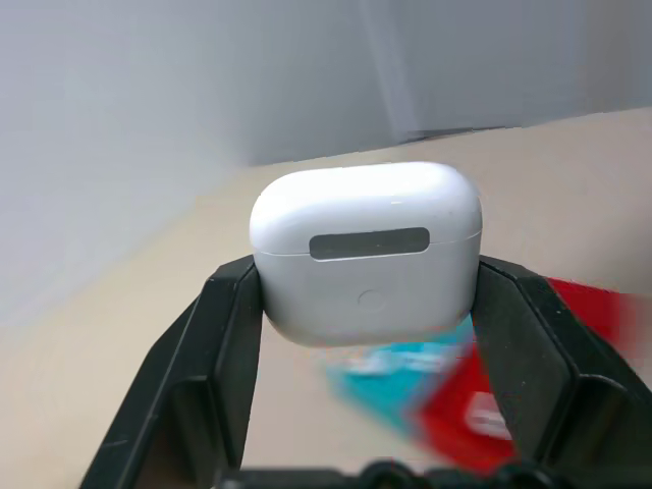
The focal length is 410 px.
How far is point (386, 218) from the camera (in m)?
0.08
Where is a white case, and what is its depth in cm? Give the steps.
Position in the image: (368, 250)
Edge pixels: (254, 262), (479, 247)
Span in pixels = sqrt((479 - 254)**2 + (262 - 247)**2) = 225 px
Real span ~ 4.8 cm
Distance from the camera = focal length * real span / span in pixels = 410 * 4.8 / 225 = 8.7 cm
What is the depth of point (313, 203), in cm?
8.2
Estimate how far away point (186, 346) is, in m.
0.06
